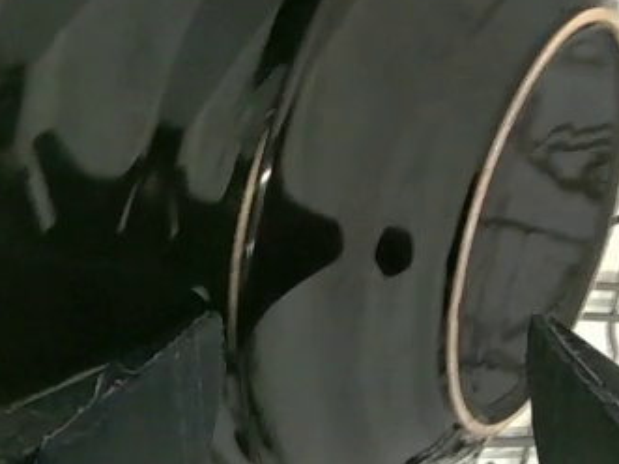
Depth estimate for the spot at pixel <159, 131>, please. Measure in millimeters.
About 144 mm from the camera.

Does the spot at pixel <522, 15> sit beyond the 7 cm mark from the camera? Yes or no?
Yes

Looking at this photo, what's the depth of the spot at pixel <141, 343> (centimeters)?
Somewhere near 14.6 cm.

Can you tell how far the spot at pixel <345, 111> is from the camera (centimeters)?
Looks like 14.5 cm.

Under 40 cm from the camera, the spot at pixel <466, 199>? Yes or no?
Yes

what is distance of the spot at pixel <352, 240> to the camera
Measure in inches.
6.1 in or so.

